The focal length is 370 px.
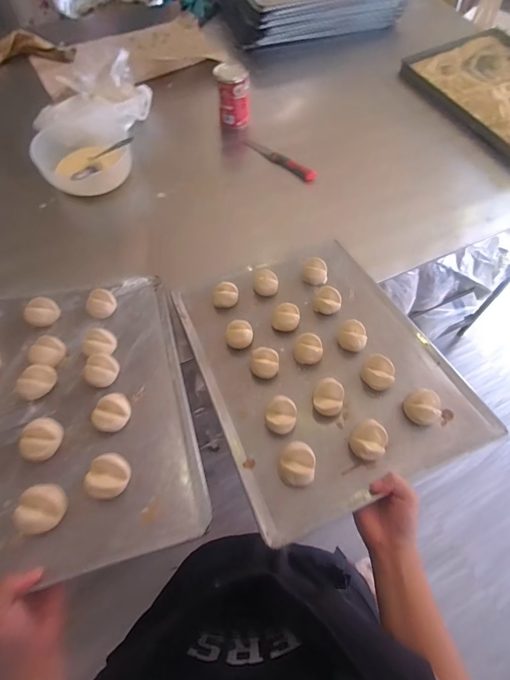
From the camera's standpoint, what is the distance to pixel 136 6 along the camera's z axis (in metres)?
1.406

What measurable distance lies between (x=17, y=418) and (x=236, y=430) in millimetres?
267

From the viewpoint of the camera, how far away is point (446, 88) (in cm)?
94.1

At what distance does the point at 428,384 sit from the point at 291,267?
311 mm

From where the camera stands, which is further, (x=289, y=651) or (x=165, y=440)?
(x=165, y=440)

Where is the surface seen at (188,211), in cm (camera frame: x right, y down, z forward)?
(-13.7, -26.8, 80.0)

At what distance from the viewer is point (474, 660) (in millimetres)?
1030

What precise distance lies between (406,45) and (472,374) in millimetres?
1114

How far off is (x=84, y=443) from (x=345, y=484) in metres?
0.313

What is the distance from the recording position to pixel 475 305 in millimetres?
1355

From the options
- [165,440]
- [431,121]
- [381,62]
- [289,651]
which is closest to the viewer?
[289,651]

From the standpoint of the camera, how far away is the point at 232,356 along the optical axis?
55.4 cm

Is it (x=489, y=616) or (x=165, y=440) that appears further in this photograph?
(x=489, y=616)

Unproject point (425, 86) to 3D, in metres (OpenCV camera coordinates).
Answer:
(0.440, -0.646, 0.958)

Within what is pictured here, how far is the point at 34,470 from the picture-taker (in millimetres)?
413

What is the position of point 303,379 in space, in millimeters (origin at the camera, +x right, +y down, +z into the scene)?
(70, 58, 515)

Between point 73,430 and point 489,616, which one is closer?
point 73,430

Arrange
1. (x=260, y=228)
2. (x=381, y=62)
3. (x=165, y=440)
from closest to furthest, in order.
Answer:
(x=165, y=440) < (x=260, y=228) < (x=381, y=62)

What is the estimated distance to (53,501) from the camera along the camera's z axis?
1.222 feet

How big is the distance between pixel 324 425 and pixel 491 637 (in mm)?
1202

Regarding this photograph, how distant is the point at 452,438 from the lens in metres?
0.433

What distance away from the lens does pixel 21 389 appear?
473mm

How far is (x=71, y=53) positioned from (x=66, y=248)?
0.581 metres
